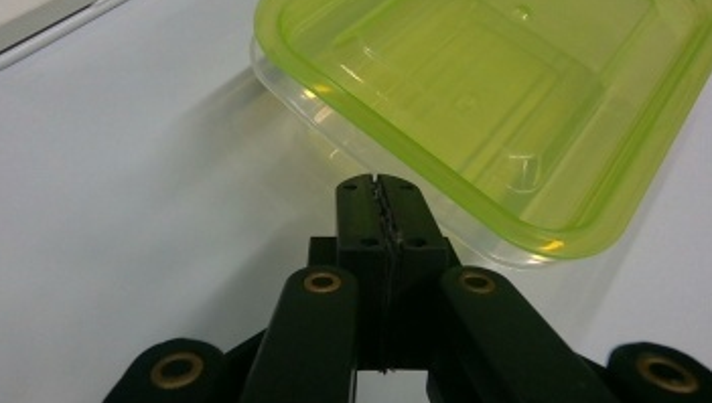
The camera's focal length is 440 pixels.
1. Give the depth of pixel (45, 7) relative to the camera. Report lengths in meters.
0.153 meters
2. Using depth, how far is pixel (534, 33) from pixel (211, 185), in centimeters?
16.3 centimeters
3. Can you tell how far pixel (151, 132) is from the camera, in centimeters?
15.1 centimeters
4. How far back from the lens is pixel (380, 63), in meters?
0.184 meters
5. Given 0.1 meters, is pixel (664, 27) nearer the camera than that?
No
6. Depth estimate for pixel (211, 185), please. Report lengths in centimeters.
14.6 centimeters
